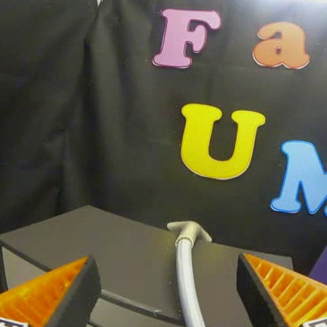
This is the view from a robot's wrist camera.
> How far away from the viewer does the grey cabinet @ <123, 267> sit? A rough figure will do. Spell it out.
fifty centimetres
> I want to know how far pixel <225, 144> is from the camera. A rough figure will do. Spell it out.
one hundred eight centimetres
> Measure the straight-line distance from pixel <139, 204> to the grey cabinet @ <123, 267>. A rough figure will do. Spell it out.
sixty-three centimetres
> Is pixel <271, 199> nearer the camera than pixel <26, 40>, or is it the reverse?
pixel <26, 40>
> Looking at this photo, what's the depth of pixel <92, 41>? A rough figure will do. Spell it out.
one hundred nine centimetres
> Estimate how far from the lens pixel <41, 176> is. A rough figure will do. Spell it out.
one hundred four centimetres
